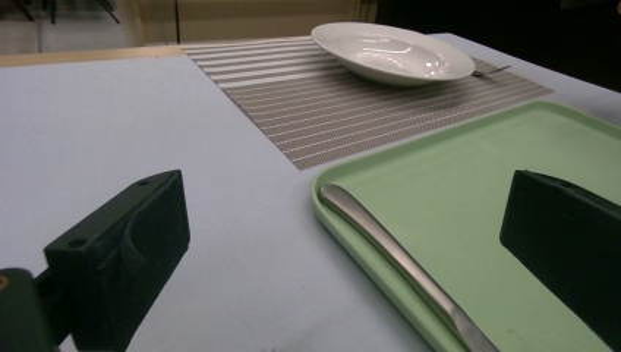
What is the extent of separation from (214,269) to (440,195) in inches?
6.51

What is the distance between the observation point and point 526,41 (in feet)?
3.454

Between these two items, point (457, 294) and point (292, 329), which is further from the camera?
point (457, 294)

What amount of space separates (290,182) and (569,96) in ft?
1.548

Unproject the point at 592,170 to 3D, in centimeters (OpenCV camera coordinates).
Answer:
(26.2, -0.5, 29.3)

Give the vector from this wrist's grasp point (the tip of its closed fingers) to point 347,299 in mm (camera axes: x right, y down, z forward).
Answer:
(9, 61, 51)

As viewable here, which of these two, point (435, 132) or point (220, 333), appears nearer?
point (220, 333)

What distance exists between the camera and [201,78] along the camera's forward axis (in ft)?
1.138

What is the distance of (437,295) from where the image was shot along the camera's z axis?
0.160 metres

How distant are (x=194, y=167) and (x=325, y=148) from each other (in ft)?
0.350

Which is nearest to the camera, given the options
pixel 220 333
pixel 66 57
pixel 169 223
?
pixel 169 223

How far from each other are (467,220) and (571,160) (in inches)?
6.86

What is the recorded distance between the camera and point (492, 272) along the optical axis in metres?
0.186

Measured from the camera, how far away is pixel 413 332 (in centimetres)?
15.3

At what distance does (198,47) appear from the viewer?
1.391 ft

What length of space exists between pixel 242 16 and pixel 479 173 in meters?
1.573

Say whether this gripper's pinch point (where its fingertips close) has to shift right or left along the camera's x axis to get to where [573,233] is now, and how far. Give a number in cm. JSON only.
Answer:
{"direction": "right", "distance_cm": 5.3}

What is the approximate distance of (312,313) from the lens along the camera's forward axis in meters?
0.156

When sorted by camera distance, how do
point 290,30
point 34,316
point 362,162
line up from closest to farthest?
point 34,316 < point 362,162 < point 290,30

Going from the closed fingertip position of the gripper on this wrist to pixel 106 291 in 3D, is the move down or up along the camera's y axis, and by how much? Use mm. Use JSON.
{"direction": "down", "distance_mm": 19}

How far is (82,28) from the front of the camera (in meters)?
2.443

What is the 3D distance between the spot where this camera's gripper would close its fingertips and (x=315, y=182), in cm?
9.8

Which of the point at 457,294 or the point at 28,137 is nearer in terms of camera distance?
the point at 457,294

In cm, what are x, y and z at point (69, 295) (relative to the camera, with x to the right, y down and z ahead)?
(-4.3, 2.1, 5.6)

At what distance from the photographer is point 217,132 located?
0.885 feet

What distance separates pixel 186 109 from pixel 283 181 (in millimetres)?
131

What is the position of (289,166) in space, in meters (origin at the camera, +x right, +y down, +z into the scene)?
(-0.016, -0.008, 0.245)
